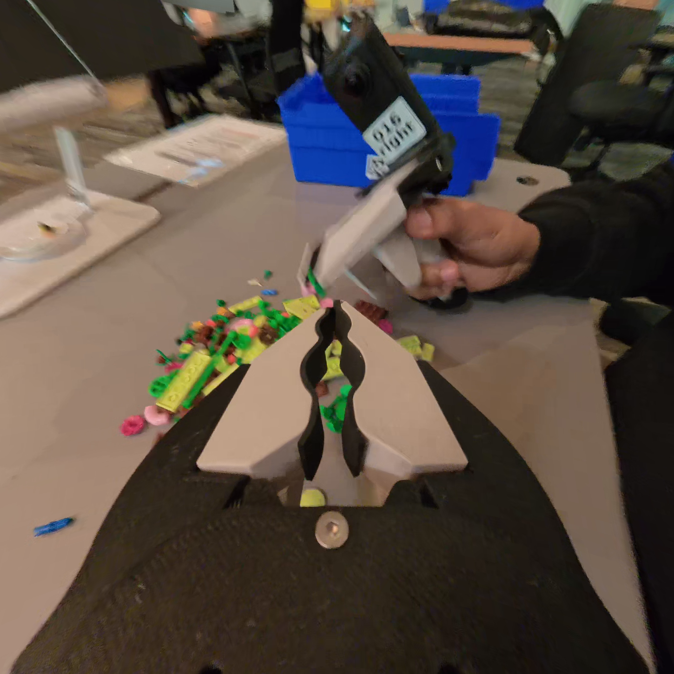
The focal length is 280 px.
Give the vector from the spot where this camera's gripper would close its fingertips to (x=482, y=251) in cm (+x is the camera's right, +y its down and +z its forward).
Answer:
(11.3, -5.2, 6.7)

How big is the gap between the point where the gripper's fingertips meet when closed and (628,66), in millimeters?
2687

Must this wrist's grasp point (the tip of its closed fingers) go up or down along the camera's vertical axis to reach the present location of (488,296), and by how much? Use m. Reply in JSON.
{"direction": "up", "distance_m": 0.028}

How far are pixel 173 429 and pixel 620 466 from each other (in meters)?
0.272

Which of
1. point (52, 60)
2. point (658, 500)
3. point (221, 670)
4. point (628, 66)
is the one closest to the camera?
point (221, 670)

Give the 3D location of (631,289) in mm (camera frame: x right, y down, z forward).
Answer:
(290, -47, 278)

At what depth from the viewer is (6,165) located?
215.0 cm

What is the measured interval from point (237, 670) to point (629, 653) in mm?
55

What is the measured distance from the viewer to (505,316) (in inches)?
10.96

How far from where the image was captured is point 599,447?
201 mm

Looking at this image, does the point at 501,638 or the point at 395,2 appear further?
the point at 395,2

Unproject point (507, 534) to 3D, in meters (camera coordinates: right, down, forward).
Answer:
(0.032, 0.037, 0.053)

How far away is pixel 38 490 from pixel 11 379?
0.355 feet

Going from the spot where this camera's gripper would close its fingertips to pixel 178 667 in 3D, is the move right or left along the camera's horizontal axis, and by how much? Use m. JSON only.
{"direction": "left", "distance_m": 0.021}

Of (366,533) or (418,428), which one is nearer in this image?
(366,533)

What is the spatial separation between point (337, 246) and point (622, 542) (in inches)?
9.39

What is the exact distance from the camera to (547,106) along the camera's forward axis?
1853 mm

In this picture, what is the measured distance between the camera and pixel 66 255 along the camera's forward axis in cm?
32.5

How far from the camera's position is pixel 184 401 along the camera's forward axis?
0.202m

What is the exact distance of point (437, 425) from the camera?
74 millimetres

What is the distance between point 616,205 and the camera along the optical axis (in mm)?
257

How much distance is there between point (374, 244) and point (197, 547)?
0.137 meters

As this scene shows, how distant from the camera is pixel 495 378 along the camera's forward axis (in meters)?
0.235

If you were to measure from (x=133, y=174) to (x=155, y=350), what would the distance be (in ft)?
1.307

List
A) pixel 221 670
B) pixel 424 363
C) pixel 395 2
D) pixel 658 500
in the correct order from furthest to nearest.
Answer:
pixel 395 2
pixel 658 500
pixel 424 363
pixel 221 670

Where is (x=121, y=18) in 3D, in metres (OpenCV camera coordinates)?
(-0.206, -0.305, 0.270)

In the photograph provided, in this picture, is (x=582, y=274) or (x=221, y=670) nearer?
(x=221, y=670)
